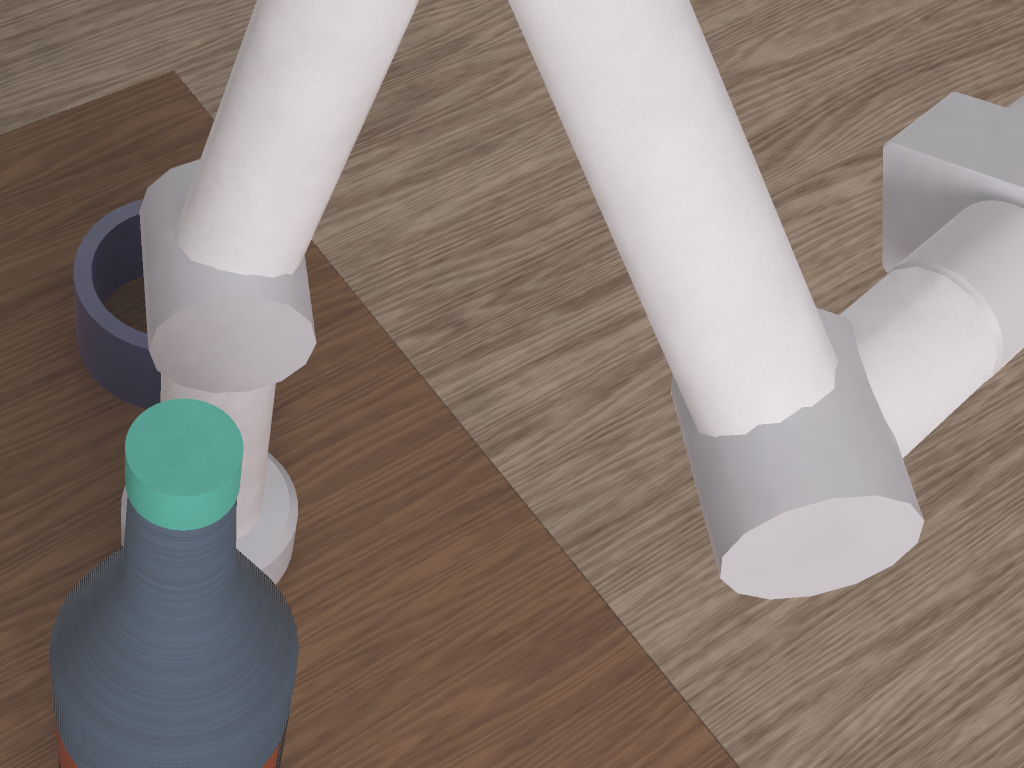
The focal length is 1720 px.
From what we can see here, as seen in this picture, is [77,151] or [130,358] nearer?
[130,358]

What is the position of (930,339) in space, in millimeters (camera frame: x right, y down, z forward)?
(120, -13, 494)

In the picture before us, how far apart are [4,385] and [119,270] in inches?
3.10

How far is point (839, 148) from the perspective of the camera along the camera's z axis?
2.162 m

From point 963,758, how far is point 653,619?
0.333 metres

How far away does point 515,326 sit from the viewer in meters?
1.907

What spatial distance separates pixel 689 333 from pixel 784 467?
44 mm

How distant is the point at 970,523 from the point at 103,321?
1301 millimetres

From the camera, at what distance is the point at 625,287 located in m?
1.968

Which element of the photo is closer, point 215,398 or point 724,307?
point 724,307

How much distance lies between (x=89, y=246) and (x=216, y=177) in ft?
0.833

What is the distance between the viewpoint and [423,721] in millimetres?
736

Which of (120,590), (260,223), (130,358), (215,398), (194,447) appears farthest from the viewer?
(130,358)

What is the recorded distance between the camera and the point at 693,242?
45.1 centimetres

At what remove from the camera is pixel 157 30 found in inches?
81.49

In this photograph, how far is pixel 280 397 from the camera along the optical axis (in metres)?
0.819

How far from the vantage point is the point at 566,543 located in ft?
5.767

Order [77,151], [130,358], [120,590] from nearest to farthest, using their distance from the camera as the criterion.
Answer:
[120,590] < [130,358] < [77,151]

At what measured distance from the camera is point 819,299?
2.010 meters

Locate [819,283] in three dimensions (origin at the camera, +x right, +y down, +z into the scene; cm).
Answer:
(36.2, -11.8, 202.5)

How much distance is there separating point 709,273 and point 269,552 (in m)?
0.334

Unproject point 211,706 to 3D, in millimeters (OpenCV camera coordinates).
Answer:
(-88, 95, 506)
